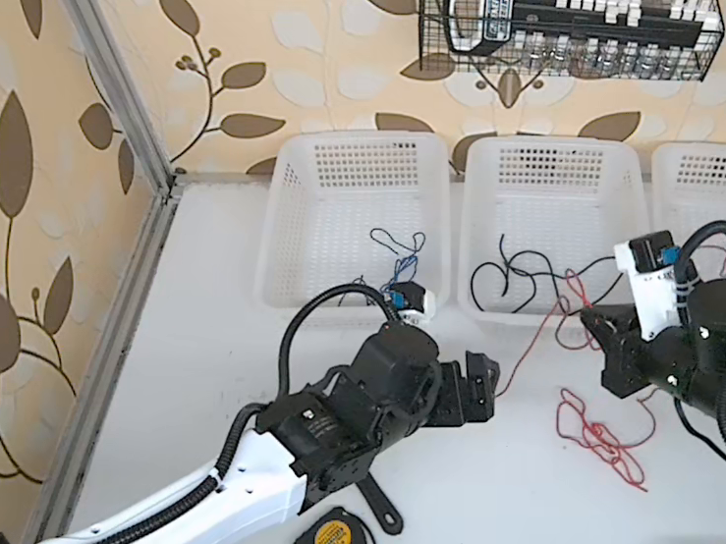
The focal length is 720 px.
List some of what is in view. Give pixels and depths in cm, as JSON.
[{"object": "black socket set rail", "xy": [483, 6], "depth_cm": 84.8}]
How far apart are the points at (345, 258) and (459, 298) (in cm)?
25.3
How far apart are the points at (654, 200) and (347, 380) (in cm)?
61.3
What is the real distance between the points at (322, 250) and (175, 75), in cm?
35.1
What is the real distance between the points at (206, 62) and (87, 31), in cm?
16.1
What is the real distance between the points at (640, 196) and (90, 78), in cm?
82.7
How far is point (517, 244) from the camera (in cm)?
113.9
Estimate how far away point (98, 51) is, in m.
1.04
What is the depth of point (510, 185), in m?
1.18
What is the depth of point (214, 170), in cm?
125.9
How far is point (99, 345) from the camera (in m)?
1.09
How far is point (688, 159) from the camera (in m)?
1.13
